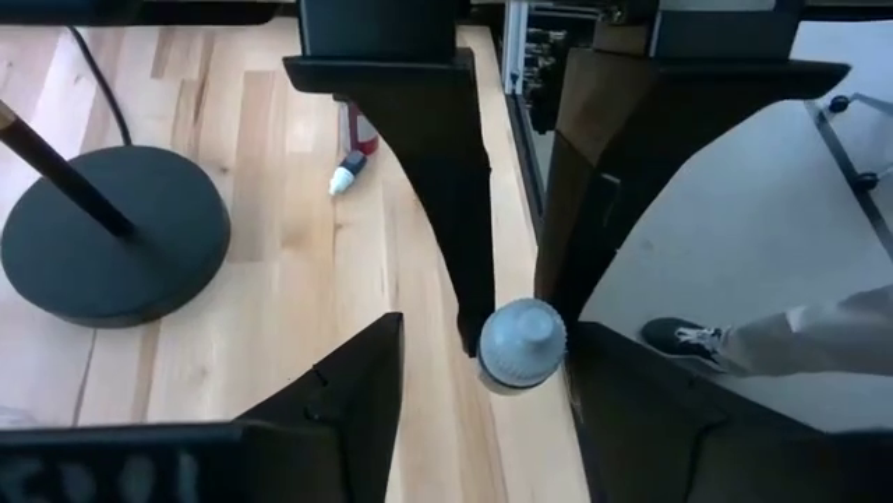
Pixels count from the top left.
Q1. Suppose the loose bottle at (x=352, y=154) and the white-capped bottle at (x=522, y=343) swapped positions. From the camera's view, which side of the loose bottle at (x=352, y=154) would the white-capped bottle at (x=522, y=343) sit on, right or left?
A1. Left

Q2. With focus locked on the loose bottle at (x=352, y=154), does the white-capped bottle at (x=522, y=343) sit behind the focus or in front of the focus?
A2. In front of the focus

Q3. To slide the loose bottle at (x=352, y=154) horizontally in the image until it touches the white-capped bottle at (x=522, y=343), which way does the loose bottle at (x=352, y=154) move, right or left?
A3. Right

